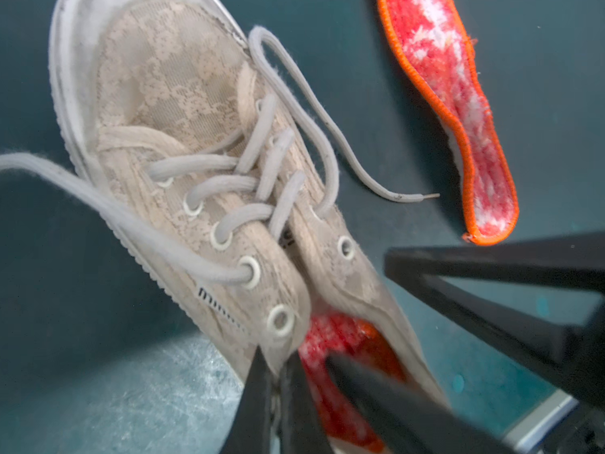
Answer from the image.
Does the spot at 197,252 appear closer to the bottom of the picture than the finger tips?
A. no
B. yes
A. no
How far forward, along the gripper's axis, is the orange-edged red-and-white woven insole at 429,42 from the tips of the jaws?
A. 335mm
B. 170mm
B. 170mm
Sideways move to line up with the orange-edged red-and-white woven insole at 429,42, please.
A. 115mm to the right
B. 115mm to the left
A. 115mm to the right
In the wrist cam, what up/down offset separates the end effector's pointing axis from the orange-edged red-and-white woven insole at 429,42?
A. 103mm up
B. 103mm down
A. 103mm up
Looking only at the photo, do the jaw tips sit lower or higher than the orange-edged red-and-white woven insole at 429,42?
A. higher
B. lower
B. lower
